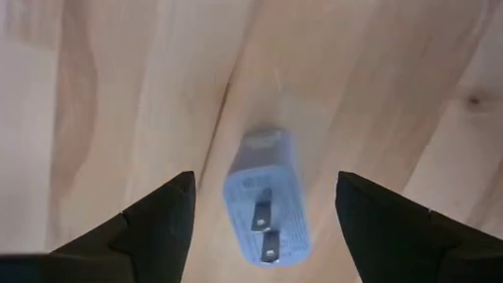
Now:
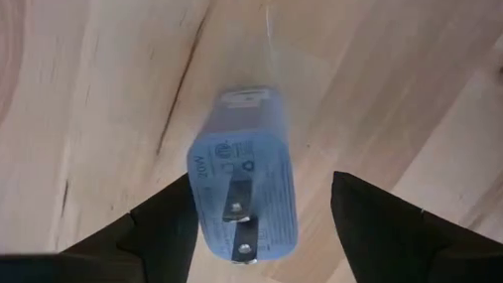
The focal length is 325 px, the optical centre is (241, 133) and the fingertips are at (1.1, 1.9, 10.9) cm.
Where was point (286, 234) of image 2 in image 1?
[301, 242]
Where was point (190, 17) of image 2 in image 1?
[220, 78]
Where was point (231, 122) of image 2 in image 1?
[253, 160]
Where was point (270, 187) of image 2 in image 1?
[285, 207]
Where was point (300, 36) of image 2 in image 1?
[304, 87]
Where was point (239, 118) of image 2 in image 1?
[259, 157]
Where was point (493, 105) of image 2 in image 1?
[469, 128]
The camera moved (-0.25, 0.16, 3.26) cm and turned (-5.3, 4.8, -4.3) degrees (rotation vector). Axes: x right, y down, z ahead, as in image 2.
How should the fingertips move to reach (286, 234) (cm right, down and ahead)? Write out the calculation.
Same point in image 1: (301, 242)
Lens distortion: small
Without the rotation = (301, 242) rotated by (5.3, -4.8, 4.3) degrees = (265, 212)
Disparity in y = 212 - 234 = -22 px
Pixels from centre = 212 - 133 = 79 px
Depth = (focal length * move down - pixels from centre * move ahead) / disparity = (325 * 0.16 - 79 * 3.26) / (-22) = (52 - 257.54) / (-22) = -205.54 / (-22) = 9.3 cm
Right of the camera = (x - centre x) * depth / focal length = (286 - 241) * 9.3 / 325 = 1.3 cm
Down from the camera = (y - centre y) * depth / focal length = (234 - 133) * 9.3 / 325 = 2.9 cm
From the fingertips = (right, down, depth) - fingertips = (1.3, 2.9, 9.3) - (1.1, 1.9, 10.9) = (0.2, 1.0, -1.6) cm
Between the fingers? yes
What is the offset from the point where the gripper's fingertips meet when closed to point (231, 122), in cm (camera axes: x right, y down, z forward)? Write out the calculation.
Same point in image 1: (253, 160)
Lens distortion: small
Without the rotation = (253, 160) rotated by (5.3, -4.8, 4.3) degrees = (225, 130)
Disparity in y = 130 - 122 = 8 px, too small to triangulate
Depth by eye: about 8.9 cm
Right of the camera = (x - centre x) * depth / focal length = (231 - 241) * 8.9 / 325 = -0.3 cm
Down from the camera = (y - centre y) * depth / focal length = (122 - 133) * 8.9 / 325 = -0.3 cm
From the fingertips = (right, down, depth) - fingertips = (-0.3, -0.3, 8.9) - (1.1, 1.9, 10.9) = (-1.4, -2.2, -2.0) cm
Between the fingers? no
